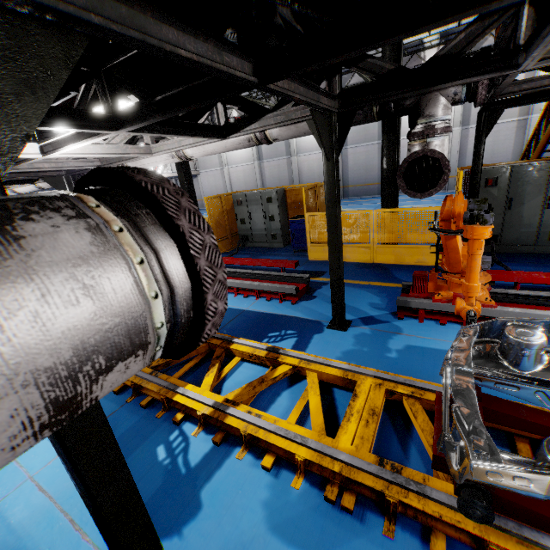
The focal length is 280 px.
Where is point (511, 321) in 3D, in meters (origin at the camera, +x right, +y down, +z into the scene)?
(2.28, 0.45, 2.65)

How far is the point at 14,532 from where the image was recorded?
246cm

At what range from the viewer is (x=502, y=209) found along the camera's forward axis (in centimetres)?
704

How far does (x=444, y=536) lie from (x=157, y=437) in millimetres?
2875

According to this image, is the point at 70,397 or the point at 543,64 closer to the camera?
the point at 70,397

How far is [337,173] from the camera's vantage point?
159 inches

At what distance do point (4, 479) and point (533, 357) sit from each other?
213 inches

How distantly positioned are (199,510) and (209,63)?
3511 mm

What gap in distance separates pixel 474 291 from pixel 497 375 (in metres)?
1.15

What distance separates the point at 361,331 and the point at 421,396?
1.75 m

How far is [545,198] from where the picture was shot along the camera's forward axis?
657 cm

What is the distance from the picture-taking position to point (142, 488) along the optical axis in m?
2.69

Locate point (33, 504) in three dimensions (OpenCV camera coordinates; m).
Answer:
(-2.35, 2.23, 2.68)

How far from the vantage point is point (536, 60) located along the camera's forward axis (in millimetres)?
2590

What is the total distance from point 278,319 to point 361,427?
2907 millimetres

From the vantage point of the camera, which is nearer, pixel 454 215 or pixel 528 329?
pixel 528 329

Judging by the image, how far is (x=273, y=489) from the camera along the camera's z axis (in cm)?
253

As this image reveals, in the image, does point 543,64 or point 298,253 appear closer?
point 543,64

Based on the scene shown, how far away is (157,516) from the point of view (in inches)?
95.8

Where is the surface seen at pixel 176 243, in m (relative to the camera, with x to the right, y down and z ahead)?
(-0.24, -0.08, 0.66)

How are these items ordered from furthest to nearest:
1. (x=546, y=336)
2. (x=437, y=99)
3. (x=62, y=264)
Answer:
(x=437, y=99) → (x=546, y=336) → (x=62, y=264)

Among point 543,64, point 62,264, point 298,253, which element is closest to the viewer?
point 62,264

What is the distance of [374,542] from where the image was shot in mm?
2086
